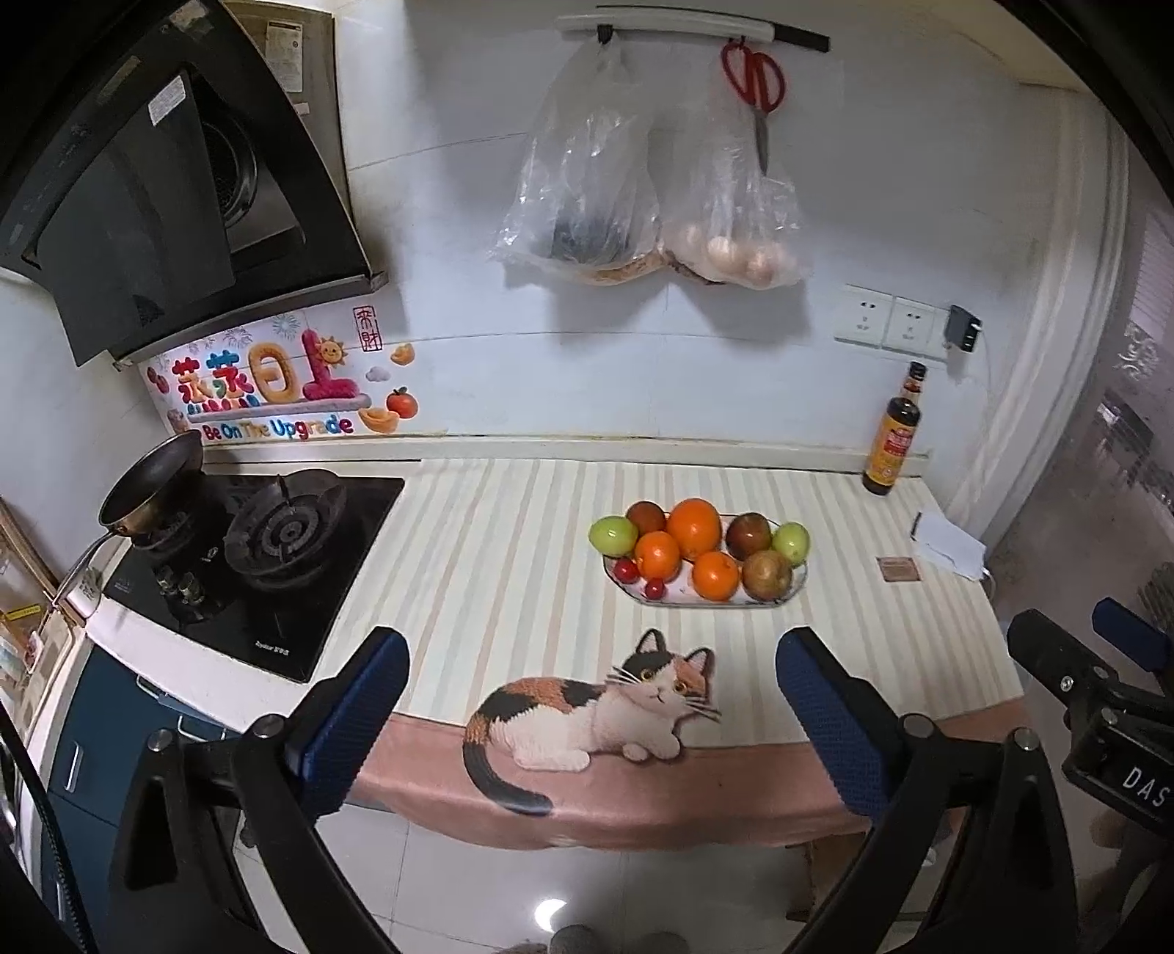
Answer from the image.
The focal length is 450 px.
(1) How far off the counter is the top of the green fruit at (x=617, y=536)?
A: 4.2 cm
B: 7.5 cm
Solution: B
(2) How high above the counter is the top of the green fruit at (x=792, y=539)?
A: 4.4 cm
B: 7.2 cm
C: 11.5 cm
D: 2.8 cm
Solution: B
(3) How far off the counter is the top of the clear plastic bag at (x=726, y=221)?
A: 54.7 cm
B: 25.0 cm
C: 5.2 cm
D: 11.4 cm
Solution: A
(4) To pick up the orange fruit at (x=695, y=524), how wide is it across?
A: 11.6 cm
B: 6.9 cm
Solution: B
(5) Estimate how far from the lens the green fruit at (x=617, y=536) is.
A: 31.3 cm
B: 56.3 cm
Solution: B
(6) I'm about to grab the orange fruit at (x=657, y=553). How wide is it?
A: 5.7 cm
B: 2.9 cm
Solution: A
